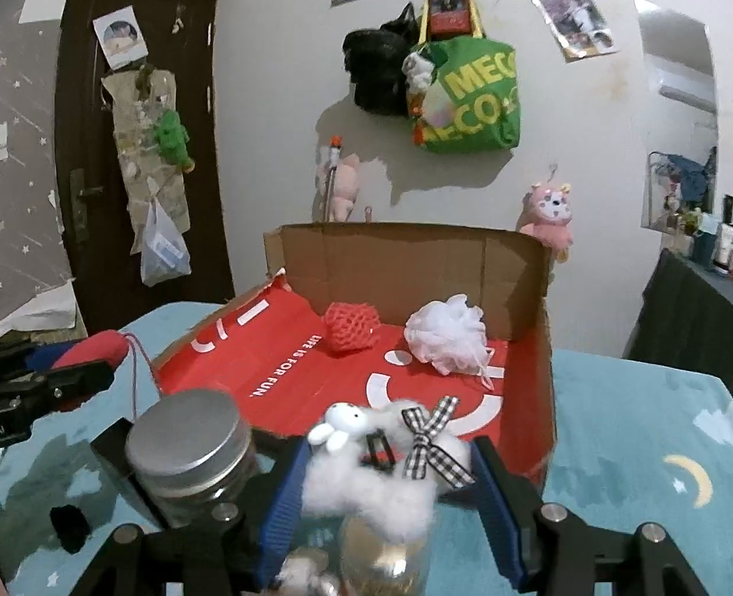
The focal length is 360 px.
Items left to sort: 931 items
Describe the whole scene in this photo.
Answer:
A cardboard box with a red printed interior sits on a blue cloth with moon and star shapes, holding a red mesh item and a white pouf. In front of it are a jar with a silver lid and a fluffy white item with a checked bow. Behind are a dark door and a pale wall with a green bag and pink plush toys hanging on it.
Compared with the spot at (547, 178), is the fluffy white bunny toy at (369, 483) closer to the camera?
Answer:
yep
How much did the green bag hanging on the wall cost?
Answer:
The photo doesn't show what the bag cost, so I can't tell.
Next, the distance between the point at (113, 449) and the fluffy white bunny toy at (369, 483). In metres, please.
Answer:
0.214
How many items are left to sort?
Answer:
931 items
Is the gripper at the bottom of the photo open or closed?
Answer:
Open, with its jaws apart
